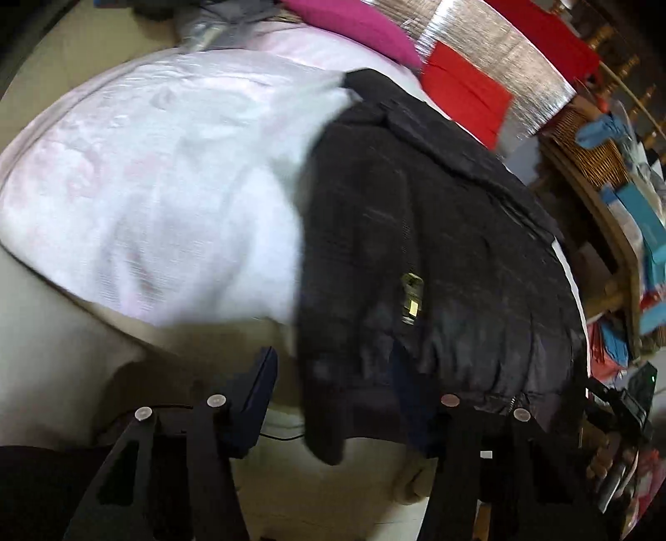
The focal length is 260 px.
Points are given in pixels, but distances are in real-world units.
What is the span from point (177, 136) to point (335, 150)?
0.147 metres

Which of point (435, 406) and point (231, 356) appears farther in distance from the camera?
point (231, 356)

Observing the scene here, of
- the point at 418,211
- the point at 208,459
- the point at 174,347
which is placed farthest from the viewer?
the point at 418,211

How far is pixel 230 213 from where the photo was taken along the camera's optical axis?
6.00 inches

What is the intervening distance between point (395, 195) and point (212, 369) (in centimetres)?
18.2

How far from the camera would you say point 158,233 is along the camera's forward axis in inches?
5.51

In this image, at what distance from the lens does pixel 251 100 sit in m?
0.227

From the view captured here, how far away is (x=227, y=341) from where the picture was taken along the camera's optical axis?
14.5 centimetres

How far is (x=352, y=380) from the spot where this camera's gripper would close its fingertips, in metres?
0.021

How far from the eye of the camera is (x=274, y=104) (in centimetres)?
23.3

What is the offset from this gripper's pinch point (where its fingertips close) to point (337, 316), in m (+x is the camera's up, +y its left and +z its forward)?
(0.018, -0.003, 0.011)

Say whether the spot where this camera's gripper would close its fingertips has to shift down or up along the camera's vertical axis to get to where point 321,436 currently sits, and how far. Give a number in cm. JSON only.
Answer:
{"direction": "down", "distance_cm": 5.2}

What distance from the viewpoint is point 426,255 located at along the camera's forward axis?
17.4cm

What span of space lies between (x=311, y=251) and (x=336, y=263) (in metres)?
0.016

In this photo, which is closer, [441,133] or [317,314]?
[317,314]

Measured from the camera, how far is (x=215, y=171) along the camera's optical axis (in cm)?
16.3

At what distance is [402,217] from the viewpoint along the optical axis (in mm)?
182

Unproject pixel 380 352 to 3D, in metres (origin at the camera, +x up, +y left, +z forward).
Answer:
(-0.038, -0.027, 0.140)

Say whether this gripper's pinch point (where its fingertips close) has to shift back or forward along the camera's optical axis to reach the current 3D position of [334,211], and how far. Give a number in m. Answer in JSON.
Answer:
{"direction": "forward", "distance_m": 0.029}

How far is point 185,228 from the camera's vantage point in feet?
0.477

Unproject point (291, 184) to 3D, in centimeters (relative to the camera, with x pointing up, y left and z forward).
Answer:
(7.4, 3.0, 17.5)

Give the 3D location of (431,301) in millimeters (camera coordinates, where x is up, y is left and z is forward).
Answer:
(-10, -65, 158)

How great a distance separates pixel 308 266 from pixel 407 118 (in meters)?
0.253

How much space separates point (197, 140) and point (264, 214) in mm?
116

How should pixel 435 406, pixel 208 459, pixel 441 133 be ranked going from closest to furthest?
1. pixel 208 459
2. pixel 435 406
3. pixel 441 133

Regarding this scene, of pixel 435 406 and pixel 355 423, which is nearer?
pixel 435 406

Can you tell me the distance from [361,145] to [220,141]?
125mm
